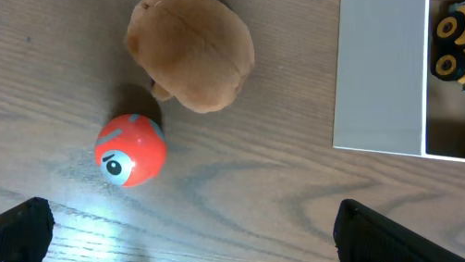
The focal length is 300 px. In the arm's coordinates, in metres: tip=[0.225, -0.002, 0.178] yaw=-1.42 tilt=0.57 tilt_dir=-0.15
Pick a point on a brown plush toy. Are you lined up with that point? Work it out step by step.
Brown plush toy: pixel (189, 42)
Going straight down, the gripper lands at: (153, 167)
Error right in the image: about 0.022 m
Error up in the image: about 0.092 m
Image right, in the arm's axes = (cos(yaw), sin(yaw)) = (cos(-1.42), sin(-1.42)) = (0.150, -0.989)
Image up, in the arm's axes = (-sin(yaw), cos(yaw)) = (0.989, 0.150)
Move = error right * image right + error up * image up = 0.022 * (0.150, -0.989) + 0.092 * (0.989, 0.150) = (0.094, -0.008) m
Goal = tip + move = (0.225, -0.002) + (0.094, -0.008) = (0.319, -0.010) m
Distance to move = sqrt(0.094^2 + (-0.008)^2) = 0.094 m
Lined up (within 0.02 m)? 0.094 >= 0.02, so no
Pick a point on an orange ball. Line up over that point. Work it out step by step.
Orange ball: pixel (129, 148)
Going straight down, the gripper lands at: (153, 167)
Error right in the image: about -0.018 m
Error up in the image: about 0.015 m
Image right, in the arm's axes = (cos(yaw), sin(yaw)) = (cos(-1.42), sin(-1.42)) = (0.150, -0.989)
Image up, in the arm's axes = (-sin(yaw), cos(yaw)) = (0.989, 0.150)
Move = error right * image right + error up * image up = -0.018 * (0.150, -0.989) + 0.015 * (0.989, 0.150) = (0.012, 0.020) m
Goal = tip + move = (0.225, -0.002) + (0.012, 0.020) = (0.237, 0.018) m
Distance to move = sqrt(0.012^2 + 0.020^2) = 0.023 m
Already lined up (within 0.02 m)? 0.023 >= 0.02, so no
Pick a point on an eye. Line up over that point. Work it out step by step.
Eye: pixel (116, 160)
Going straight down, the gripper lands at: (153, 167)
Error right in the image: about -0.029 m
Error up in the image: about 0.005 m
Image right, in the arm's axes = (cos(yaw), sin(yaw)) = (cos(-1.42), sin(-1.42)) = (0.150, -0.989)
Image up, in the arm's axes = (-sin(yaw), cos(yaw)) = (0.989, 0.150)
Move = error right * image right + error up * image up = -0.029 * (0.150, -0.989) + 0.005 * (0.989, 0.150) = (0.001, 0.029) m
Goal = tip + move = (0.225, -0.002) + (0.001, 0.029) = (0.226, 0.027) m
Distance to move = sqrt(0.001^2 + 0.029^2) = 0.029 m
Already lined up (within 0.02 m)? 0.029 >= 0.02, so no
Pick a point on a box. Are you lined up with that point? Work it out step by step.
Box: pixel (405, 114)
Going straight down, the gripper lands at: (153, 167)
Error right in the image: about 0.187 m
Error up in the image: about 0.042 m
Image right, in the arm's axes = (cos(yaw), sin(yaw)) = (cos(-1.42), sin(-1.42)) = (0.150, -0.989)
Image up, in the arm's axes = (-sin(yaw), cos(yaw)) = (0.989, 0.150)
Move = error right * image right + error up * image up = 0.187 * (0.150, -0.989) + 0.042 * (0.989, 0.150) = (0.070, -0.179) m
Goal = tip + move = (0.225, -0.002) + (0.070, -0.179) = (0.295, -0.181) m
Distance to move = sqrt(0.070^2 + (-0.179)^2) = 0.192 m
Lined up (within 0.02 m)? 0.192 >= 0.02, so no
